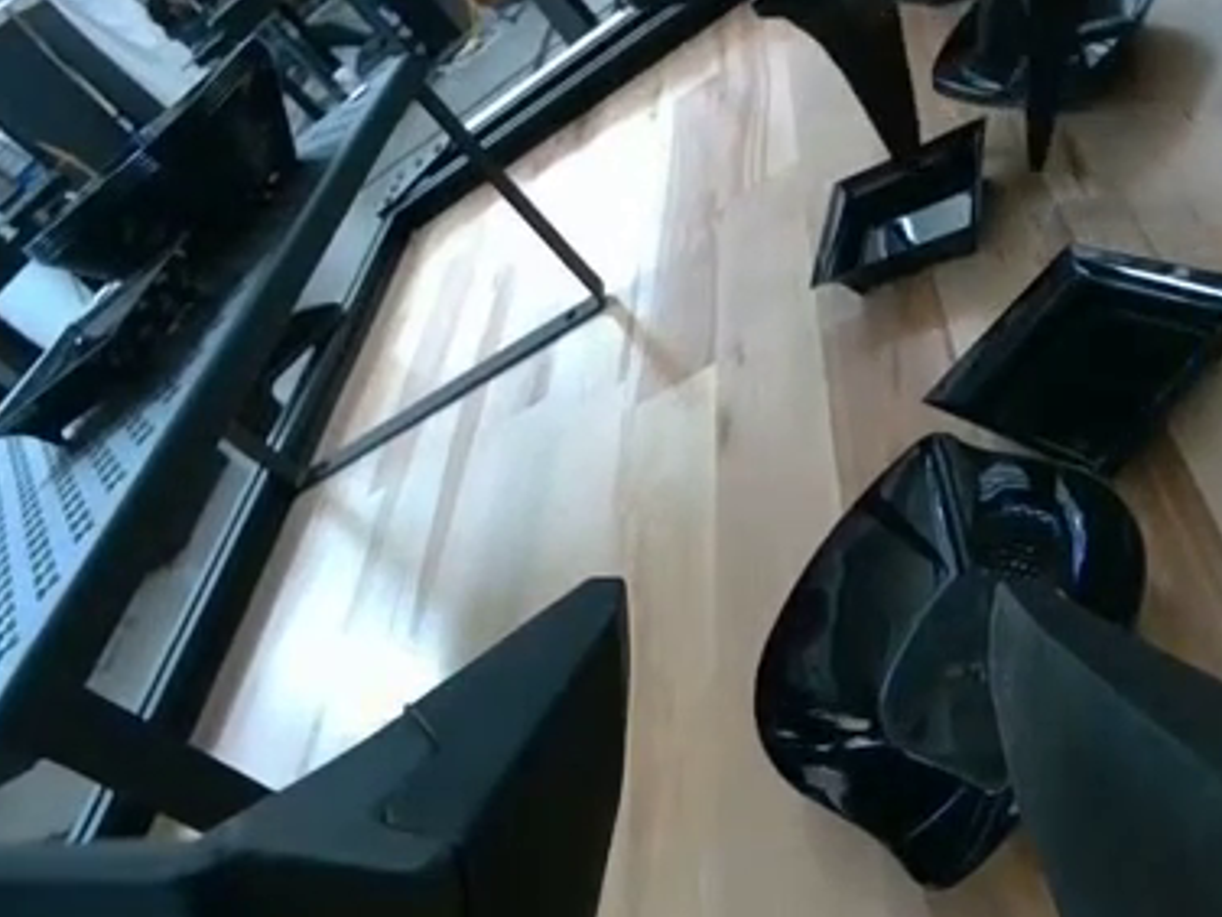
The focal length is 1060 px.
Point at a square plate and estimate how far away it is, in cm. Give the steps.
Pixel: (908, 203)
Opposite edges: (819, 244), (984, 182)
Span in the image = sqrt((984 - 819)^2 + (244 - 182)^2) = 176 px
Actual span ≈ 6.0 cm
Depth = focal length * actual span / span in the image = 1060 * 6.0 / 176 = 36.1 cm
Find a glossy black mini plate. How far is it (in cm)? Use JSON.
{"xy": [1074, 375], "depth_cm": 27.4}
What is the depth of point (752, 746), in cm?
26.8
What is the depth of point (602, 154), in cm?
66.3
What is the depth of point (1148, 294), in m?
0.27
